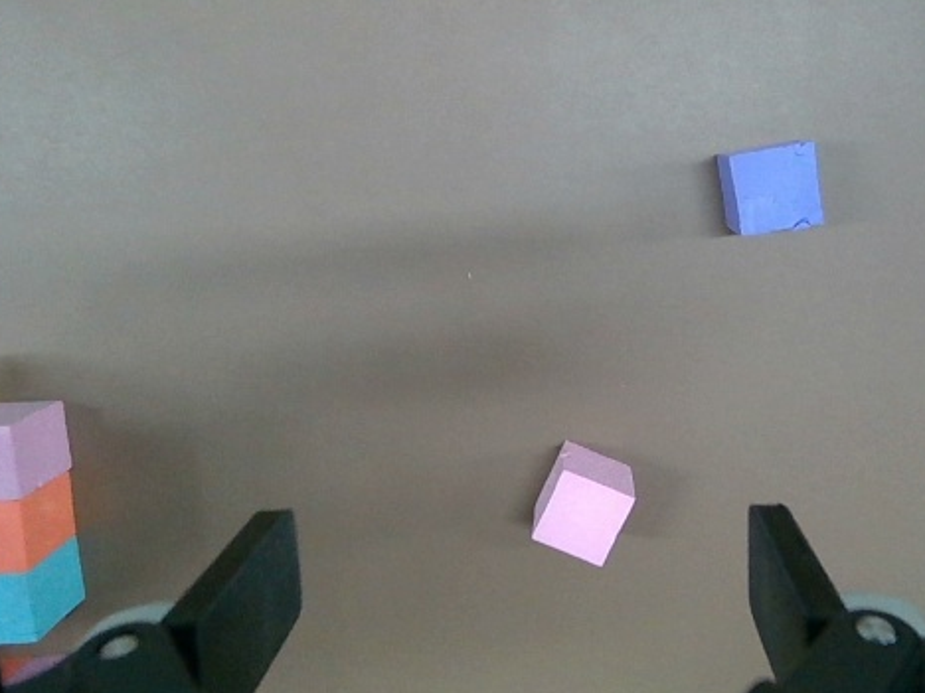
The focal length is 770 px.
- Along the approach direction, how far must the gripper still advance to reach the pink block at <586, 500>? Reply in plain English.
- 38.9 cm ahead.
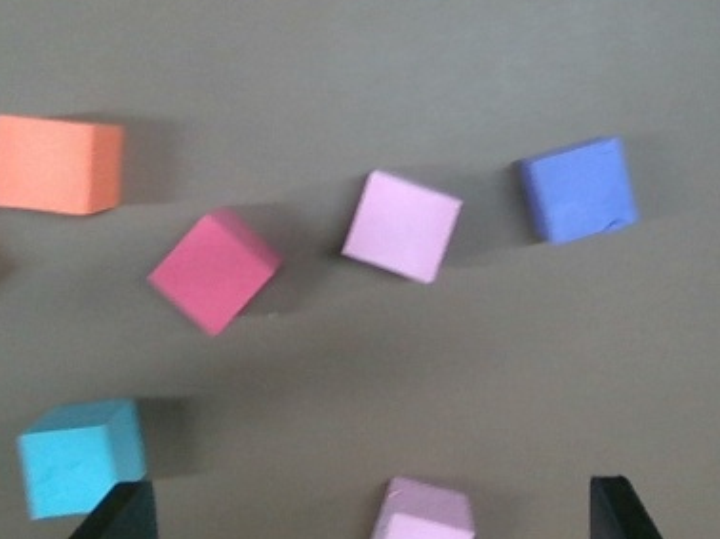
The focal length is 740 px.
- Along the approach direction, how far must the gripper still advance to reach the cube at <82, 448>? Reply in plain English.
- 32.5 cm ahead.
